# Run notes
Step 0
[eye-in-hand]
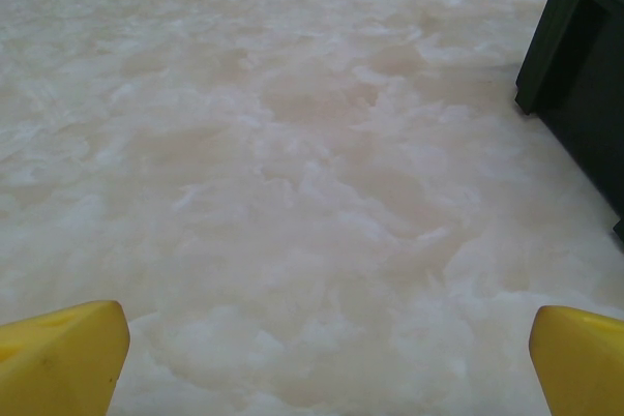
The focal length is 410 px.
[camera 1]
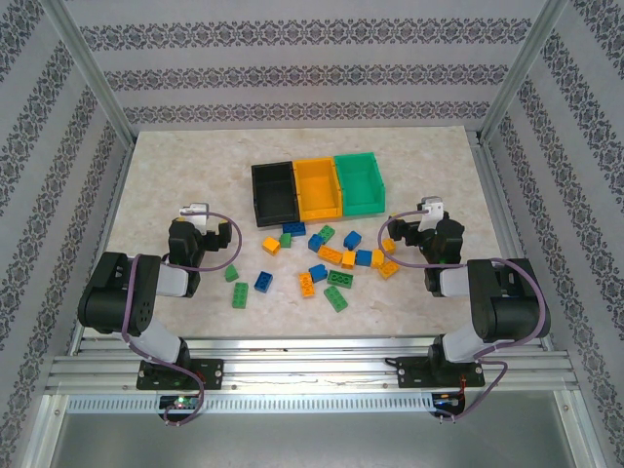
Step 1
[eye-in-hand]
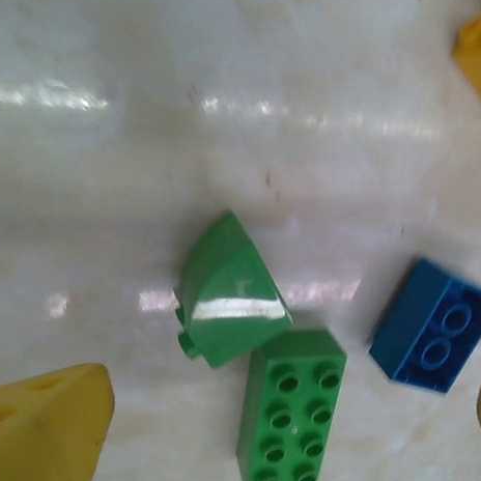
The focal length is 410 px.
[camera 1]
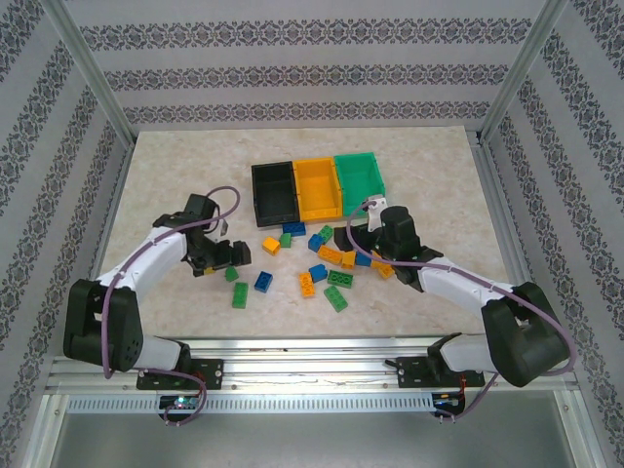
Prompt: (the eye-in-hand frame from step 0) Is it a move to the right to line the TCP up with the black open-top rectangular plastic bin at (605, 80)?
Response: Yes

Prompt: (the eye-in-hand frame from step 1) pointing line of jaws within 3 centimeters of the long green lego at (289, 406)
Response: No

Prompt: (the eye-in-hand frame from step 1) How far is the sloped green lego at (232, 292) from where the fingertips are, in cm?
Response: Roughly 3.6 centimeters.

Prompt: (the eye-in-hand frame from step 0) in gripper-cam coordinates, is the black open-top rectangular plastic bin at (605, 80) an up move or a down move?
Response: Up.

